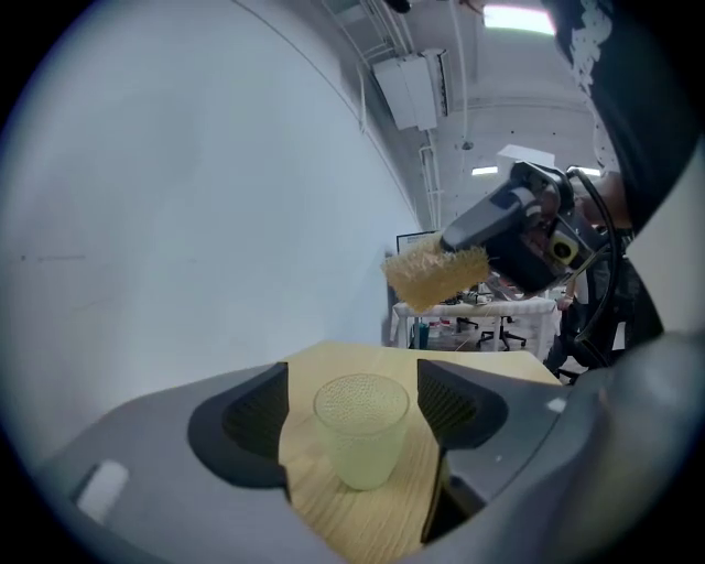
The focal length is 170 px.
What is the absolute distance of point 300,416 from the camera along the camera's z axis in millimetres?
211

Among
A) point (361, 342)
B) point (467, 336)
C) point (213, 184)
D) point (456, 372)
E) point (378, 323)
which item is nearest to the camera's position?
point (456, 372)

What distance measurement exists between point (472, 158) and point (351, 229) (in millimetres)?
3846

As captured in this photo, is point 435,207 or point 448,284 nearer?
point 448,284

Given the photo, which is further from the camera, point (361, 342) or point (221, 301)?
point (361, 342)

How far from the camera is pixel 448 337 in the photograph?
228.8 centimetres

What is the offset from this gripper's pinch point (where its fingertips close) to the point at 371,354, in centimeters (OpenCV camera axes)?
(4.6, 14.5, 32.8)

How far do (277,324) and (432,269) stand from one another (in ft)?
1.323

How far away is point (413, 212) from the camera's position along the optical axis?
3.057 metres

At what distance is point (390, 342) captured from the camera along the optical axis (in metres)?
1.265

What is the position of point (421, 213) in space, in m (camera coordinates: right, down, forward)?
(1.896, -1.913, 4.171)

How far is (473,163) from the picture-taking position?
2.659m

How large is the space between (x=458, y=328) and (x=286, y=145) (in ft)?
10.353

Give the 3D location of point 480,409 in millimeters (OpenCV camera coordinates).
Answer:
(44, 43, 39)

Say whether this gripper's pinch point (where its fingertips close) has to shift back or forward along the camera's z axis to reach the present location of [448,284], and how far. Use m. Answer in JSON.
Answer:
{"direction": "forward", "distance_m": 0.025}

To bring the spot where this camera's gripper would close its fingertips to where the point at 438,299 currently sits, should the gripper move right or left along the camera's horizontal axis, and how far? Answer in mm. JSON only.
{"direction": "right", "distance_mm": 73}

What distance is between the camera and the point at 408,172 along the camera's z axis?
2845 mm

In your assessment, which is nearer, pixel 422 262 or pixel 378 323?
pixel 422 262

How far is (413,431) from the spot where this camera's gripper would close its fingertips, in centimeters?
18.1

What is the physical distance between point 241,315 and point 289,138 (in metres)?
0.582

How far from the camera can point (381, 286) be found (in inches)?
44.75

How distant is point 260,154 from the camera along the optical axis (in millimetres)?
358

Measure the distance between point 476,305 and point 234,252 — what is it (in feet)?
3.846

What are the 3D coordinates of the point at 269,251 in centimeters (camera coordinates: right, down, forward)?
(-21.5, -8.1, 40.1)

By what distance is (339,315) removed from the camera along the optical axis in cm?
67.5

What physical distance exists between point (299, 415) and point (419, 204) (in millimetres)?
4586

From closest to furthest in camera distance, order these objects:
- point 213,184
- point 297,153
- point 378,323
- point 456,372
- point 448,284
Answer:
point 456,372 < point 448,284 < point 213,184 < point 297,153 < point 378,323
